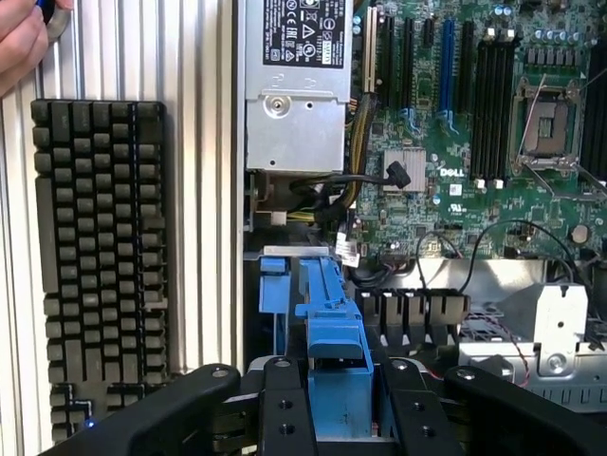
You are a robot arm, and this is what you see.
The z-distance from the camera to the surface at [562, 287] is 0.33 metres.
From the viewpoint of this photo, the black keyboard near [101, 256] is 0.37 metres away.
As far as I can tell, the surface at [189, 389] is 0.09 metres from the camera.
Behind the surface at [236, 78], at a greater camera distance, sits the surface at [47, 41], by 0.14 metres.
Comparing the surface at [169, 199] with the surface at [243, 51], the nearer to the camera is the surface at [243, 51].
From where the picture was taken, the surface at [275, 195] is about 0.38 metres away.
